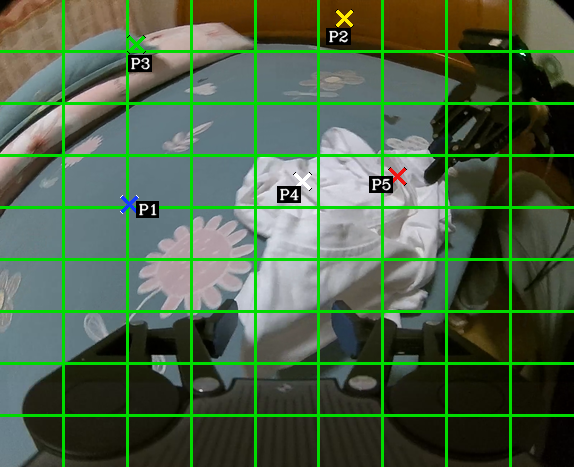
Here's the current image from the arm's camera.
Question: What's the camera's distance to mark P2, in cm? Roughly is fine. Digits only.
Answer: 67

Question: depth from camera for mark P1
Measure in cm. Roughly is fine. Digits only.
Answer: 38

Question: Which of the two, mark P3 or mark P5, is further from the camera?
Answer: mark P3

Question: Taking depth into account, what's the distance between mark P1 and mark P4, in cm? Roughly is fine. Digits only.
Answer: 29

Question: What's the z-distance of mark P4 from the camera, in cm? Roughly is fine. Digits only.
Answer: 27

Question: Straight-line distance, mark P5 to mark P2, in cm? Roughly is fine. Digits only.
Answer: 85

